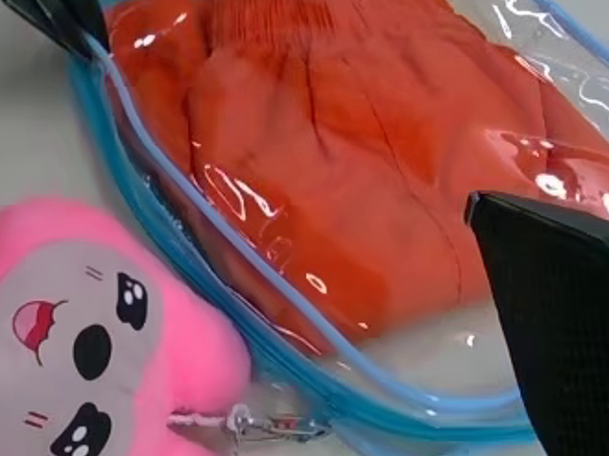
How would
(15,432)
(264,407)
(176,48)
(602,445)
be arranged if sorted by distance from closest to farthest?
(602,445)
(15,432)
(264,407)
(176,48)

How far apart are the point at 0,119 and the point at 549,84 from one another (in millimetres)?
222

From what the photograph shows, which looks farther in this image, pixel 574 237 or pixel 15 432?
pixel 15 432

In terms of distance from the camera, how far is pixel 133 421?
0.176 meters

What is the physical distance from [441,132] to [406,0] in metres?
0.089

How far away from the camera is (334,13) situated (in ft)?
1.010

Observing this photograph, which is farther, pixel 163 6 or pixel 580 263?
pixel 163 6

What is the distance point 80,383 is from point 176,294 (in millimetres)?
39

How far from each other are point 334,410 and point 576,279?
0.150 m

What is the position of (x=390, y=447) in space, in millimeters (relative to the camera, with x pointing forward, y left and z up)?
(218, -23, -62)

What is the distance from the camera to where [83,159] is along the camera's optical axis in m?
0.274

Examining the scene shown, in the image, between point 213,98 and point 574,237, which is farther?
point 213,98

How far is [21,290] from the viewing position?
169mm

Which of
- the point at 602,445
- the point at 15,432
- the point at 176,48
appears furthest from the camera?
the point at 176,48

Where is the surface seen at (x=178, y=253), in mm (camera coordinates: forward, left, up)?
(235, 41, -8)

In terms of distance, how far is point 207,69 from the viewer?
27.8 cm

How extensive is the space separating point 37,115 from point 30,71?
31 mm

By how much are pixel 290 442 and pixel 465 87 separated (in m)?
0.149

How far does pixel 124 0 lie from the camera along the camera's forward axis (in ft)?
1.039

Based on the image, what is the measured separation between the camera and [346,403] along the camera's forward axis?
8.66 inches

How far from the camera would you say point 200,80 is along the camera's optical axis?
27.4 centimetres

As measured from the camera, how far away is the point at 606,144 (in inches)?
11.18

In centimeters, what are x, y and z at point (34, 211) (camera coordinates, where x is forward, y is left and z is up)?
(18.6, 7.1, 0.4)
